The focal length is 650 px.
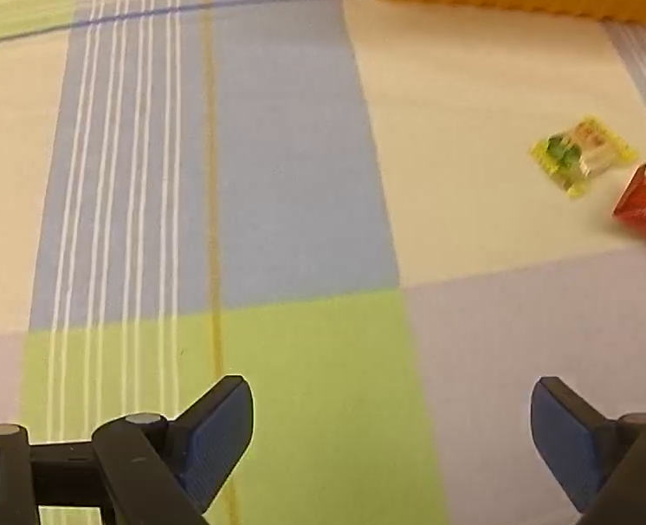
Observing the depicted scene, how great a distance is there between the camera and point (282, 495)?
21.1 centimetres

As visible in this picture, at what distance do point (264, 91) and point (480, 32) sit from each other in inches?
4.74

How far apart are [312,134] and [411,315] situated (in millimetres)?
95

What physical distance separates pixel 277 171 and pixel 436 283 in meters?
0.083

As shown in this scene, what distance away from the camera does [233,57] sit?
1.010 feet

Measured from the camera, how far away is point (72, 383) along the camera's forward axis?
0.749 feet

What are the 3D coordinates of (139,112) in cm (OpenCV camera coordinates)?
(-8.7, -6.9, 29.1)

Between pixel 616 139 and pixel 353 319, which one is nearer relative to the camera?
pixel 353 319

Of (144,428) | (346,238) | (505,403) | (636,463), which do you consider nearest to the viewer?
(636,463)

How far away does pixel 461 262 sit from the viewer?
25.6cm

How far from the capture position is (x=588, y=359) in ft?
0.771

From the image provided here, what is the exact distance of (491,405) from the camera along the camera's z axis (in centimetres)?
22.7

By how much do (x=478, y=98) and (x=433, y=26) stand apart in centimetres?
5.4

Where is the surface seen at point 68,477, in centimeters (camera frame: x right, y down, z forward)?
(-4.0, 3.3, 9.1)

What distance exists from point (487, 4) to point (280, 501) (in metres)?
0.271

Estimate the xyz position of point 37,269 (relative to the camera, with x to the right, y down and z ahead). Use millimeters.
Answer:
(-119, 4, 250)

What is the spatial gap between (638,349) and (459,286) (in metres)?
0.078

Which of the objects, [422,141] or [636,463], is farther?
[422,141]

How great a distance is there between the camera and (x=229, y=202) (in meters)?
0.268

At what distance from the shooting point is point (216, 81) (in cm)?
30.0

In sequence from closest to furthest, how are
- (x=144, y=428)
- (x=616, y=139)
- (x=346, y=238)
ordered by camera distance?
(x=144, y=428) → (x=346, y=238) → (x=616, y=139)

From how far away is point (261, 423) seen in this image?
224 mm

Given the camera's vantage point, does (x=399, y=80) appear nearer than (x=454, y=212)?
No
